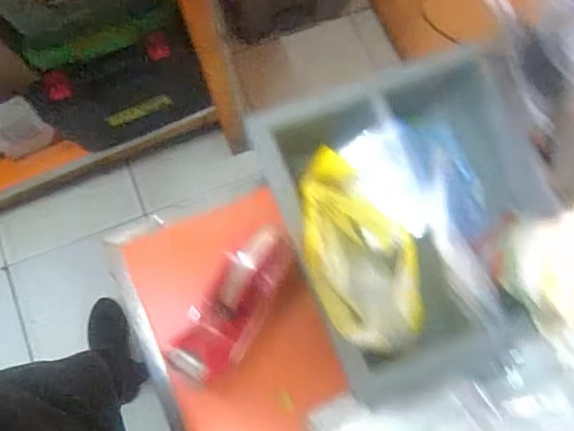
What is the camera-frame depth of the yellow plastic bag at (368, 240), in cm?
48.4
